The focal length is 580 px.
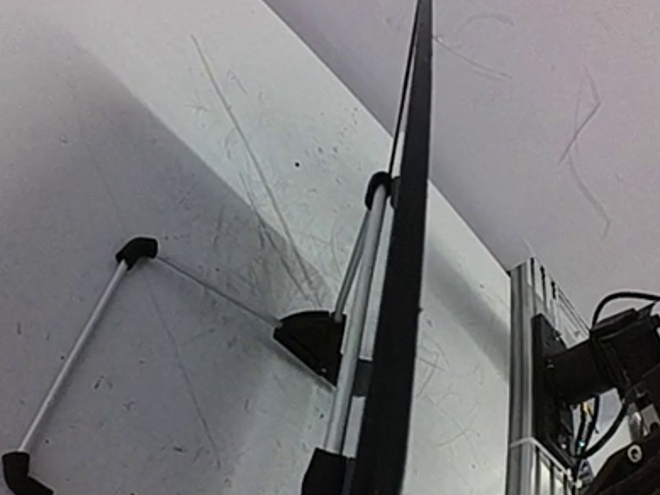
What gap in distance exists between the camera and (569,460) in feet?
1.705

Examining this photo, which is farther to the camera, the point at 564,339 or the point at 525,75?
the point at 564,339

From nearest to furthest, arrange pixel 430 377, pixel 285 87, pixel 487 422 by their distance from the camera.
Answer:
pixel 430 377 < pixel 487 422 < pixel 285 87

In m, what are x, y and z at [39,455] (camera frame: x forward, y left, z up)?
(0.208, 0.121, -0.084)

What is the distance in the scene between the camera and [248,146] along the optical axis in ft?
1.425

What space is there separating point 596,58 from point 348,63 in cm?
28.4

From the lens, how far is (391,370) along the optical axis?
7.2cm

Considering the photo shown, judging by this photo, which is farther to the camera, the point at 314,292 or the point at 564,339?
the point at 564,339

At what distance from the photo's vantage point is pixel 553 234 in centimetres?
70.5

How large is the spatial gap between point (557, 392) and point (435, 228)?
221 millimetres

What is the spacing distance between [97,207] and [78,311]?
6.6 cm

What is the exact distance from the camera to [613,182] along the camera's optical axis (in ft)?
2.127

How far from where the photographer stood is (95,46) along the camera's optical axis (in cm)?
36.2

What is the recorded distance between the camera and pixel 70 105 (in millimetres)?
320

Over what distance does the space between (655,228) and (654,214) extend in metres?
0.020

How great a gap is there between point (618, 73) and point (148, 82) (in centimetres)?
50.0

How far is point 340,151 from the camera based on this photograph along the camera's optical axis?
54.1 centimetres

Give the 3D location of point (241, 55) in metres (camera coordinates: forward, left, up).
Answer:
(0.502, 0.080, 0.175)

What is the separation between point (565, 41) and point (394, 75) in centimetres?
20.1

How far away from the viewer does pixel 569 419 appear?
0.562 metres

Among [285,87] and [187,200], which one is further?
[285,87]

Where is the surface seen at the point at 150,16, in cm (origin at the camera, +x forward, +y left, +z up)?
(42.9, 14.5, 18.9)

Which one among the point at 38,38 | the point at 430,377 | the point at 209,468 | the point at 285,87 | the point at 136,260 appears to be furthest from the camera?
the point at 285,87
